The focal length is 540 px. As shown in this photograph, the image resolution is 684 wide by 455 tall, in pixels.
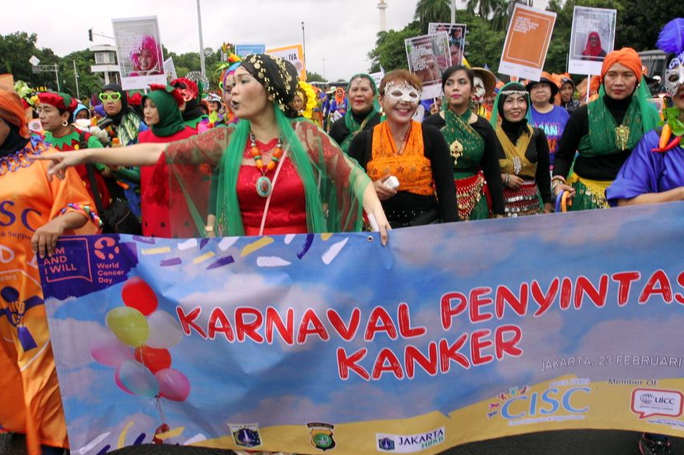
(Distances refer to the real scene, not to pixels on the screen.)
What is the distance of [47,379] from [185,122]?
3266mm

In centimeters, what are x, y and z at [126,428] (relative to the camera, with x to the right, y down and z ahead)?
(-97, 91, 250)

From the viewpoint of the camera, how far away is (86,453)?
2.52 meters

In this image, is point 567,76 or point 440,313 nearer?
point 440,313

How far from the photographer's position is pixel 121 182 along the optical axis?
4318 mm

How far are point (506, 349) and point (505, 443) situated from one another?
2.57ft

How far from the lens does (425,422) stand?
2266mm

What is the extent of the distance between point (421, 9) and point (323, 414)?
64.5 meters

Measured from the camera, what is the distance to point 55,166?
2409mm

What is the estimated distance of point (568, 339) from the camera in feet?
7.37

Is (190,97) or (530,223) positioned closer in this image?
(530,223)

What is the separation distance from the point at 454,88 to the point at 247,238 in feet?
7.92

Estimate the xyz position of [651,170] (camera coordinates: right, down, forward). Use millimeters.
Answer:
(1428, -262, 2467)

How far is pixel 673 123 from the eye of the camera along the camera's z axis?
7.96ft

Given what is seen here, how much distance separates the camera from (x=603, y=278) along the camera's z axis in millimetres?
2192

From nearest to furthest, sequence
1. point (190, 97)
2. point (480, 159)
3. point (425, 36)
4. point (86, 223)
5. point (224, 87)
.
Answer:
1. point (86, 223)
2. point (224, 87)
3. point (480, 159)
4. point (190, 97)
5. point (425, 36)

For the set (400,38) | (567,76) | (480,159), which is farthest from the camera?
(400,38)

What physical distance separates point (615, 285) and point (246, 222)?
1647 mm

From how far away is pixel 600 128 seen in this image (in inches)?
140

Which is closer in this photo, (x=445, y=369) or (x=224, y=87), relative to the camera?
(x=445, y=369)

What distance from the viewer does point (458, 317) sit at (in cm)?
221

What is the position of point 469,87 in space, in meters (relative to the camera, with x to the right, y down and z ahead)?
(0.96, -1.06, 4.06)

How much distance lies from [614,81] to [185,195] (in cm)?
278
